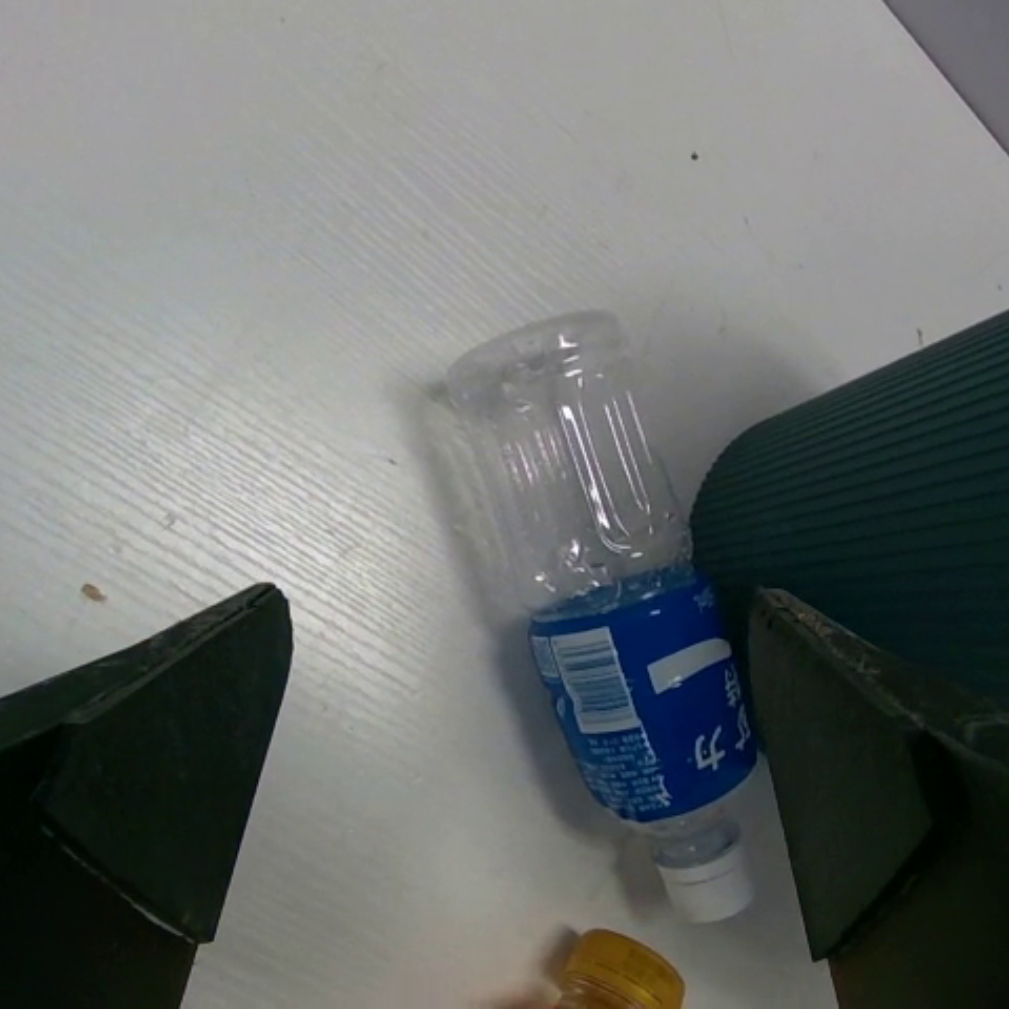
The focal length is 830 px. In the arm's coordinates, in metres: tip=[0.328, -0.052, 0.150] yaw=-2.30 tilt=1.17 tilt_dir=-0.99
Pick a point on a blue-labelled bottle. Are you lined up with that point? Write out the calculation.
Blue-labelled bottle: at (637, 671)
Going straight down, the gripper lands at: (306, 640)
Error right in the picture ≈ 0.086 m
Error up in the picture ≈ -0.009 m
Picture right, in the arm's axes = (cos(yaw), sin(yaw)) = (cos(-2.30), sin(-2.30)) = (-0.666, -0.746)
Picture up, in the arm's axes = (-sin(yaw), cos(yaw)) = (0.746, -0.666)
Move = error right × picture right + error up × picture up = 0.086 × (-0.666, -0.746) + (-0.009) × (0.746, -0.666) = (-0.064, -0.058) m
Goal = tip + move = (0.328, -0.052) + (-0.064, -0.058) = (0.264, -0.110) m
Length of the move = √((-0.064)² + (-0.058)²) = 0.086 m
Lined up (within 0.02 m)? 0.086 ≥ 0.02, so no
